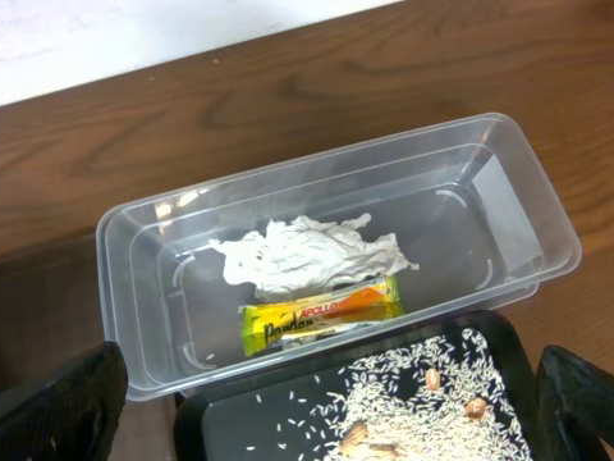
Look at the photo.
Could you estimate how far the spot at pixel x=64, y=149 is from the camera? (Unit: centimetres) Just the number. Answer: 43.8
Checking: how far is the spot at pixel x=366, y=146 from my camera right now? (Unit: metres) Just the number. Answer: 0.318
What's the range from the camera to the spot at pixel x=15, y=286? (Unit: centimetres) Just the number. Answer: 38.6
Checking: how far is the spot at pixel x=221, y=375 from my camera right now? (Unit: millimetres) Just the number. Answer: 272
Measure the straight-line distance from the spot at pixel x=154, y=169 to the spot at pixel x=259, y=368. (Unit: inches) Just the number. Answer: 9.2
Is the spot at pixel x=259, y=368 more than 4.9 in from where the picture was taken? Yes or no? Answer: yes
